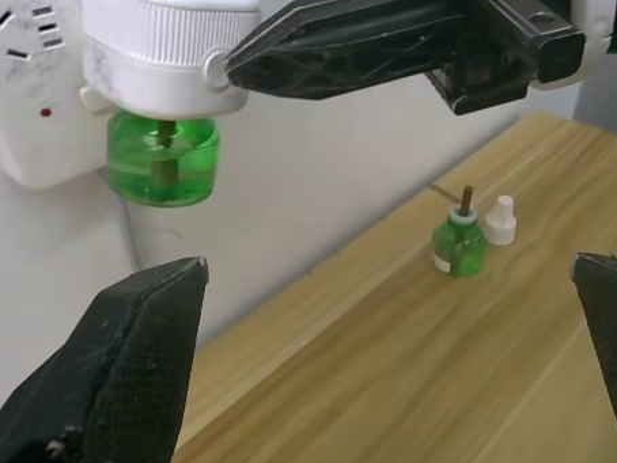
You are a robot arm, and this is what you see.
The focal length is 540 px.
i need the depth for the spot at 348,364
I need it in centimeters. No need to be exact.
39 centimeters
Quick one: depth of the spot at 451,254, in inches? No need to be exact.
17 inches
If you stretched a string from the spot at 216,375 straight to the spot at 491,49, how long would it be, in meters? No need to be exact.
0.31 meters
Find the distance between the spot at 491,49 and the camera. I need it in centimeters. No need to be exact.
16 centimeters
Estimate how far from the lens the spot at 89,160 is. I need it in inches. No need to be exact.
9 inches
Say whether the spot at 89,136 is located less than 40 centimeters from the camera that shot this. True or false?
true
